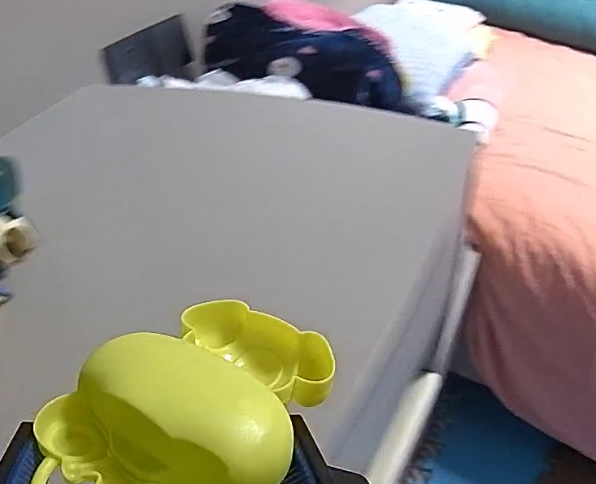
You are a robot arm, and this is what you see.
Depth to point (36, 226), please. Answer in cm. About 35.1 centimeters.
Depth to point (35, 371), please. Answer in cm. About 23.6 centimeters.
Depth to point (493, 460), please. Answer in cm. About 93.5 centimeters.
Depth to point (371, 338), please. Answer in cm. About 25.0 centimeters.
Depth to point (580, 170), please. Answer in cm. About 89.6 centimeters.
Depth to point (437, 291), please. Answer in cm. About 38.1 centimeters.
